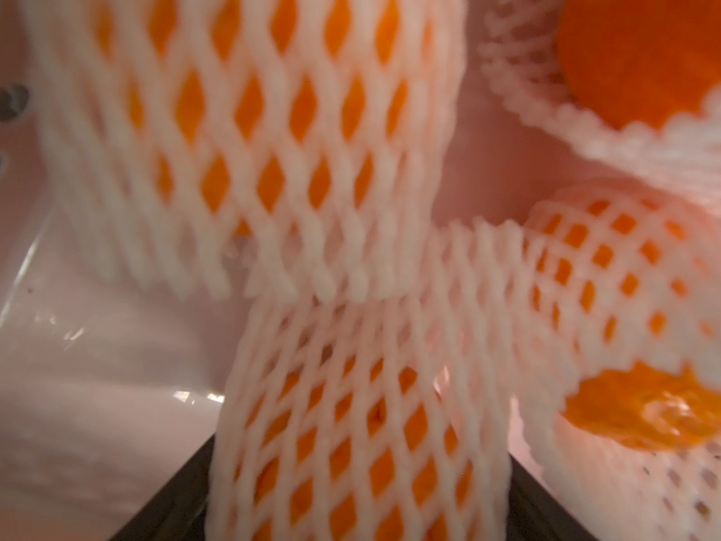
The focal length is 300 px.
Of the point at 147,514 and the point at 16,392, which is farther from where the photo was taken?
the point at 16,392

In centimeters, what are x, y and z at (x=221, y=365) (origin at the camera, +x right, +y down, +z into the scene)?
(-4.7, 3.0, 10.2)

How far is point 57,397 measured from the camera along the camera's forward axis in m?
0.093

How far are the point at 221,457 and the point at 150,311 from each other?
5.4 centimetres

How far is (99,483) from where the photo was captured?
0.342ft

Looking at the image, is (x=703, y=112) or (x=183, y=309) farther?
(x=183, y=309)

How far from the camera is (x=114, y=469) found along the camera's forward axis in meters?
0.104

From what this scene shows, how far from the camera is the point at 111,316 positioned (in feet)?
0.295

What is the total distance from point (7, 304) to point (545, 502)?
0.483ft

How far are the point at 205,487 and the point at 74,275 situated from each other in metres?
0.067

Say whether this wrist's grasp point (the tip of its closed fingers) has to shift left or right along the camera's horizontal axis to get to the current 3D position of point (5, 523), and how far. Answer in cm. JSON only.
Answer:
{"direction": "left", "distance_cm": 10.8}

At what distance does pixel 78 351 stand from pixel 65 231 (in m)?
0.035

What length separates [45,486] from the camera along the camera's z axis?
101 millimetres

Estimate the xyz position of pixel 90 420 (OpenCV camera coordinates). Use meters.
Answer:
(-0.090, 0.047, 0.097)

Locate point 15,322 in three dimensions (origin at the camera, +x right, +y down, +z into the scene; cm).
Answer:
(-10.1, 1.4, 8.4)

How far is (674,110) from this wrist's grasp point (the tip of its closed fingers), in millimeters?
102

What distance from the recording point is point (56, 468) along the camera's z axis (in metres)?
0.100

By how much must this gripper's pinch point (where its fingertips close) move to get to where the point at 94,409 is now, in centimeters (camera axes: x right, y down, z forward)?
(-8.4, -0.7, 0.1)

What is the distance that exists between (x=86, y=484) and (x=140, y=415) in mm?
33

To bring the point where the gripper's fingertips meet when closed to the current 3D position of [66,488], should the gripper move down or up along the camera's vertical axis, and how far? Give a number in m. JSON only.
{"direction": "down", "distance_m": 0.021}

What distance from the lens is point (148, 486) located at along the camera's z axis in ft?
0.355

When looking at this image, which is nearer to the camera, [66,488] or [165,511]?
[165,511]

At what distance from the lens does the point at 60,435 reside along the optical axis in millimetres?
96

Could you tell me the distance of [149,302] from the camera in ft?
0.299

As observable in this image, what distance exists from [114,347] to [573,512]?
0.134m
